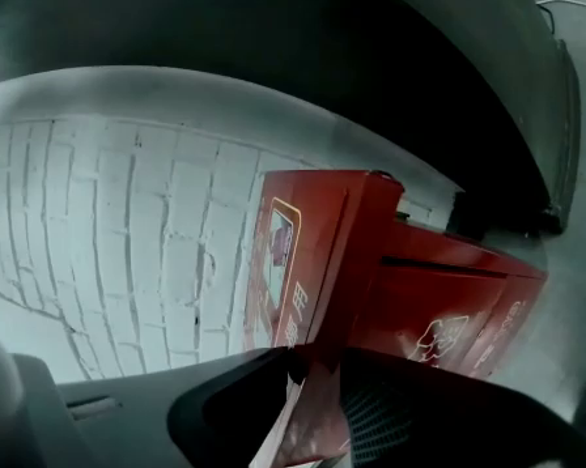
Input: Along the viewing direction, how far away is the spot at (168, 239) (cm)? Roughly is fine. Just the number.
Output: 30
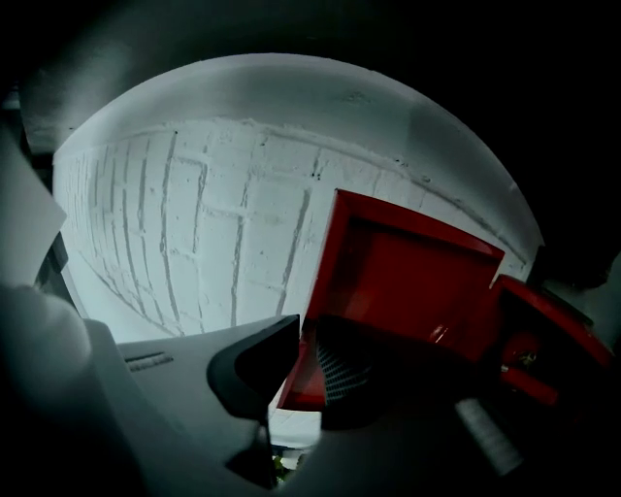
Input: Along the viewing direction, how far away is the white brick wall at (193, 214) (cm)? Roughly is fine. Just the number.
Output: 18
